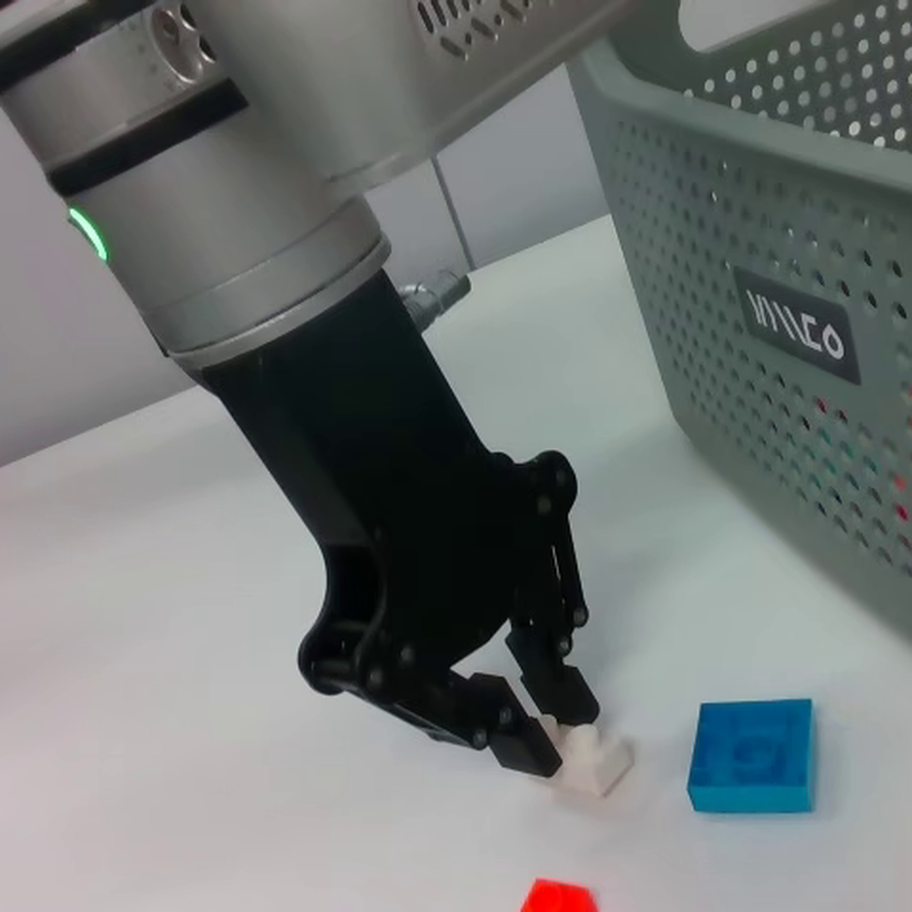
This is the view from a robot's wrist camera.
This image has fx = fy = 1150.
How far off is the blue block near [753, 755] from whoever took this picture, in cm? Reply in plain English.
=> Measured from the camera, the blue block near [753, 755] is 30.8 cm away.
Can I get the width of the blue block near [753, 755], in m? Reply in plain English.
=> The estimated width of the blue block near [753, 755] is 0.032 m.
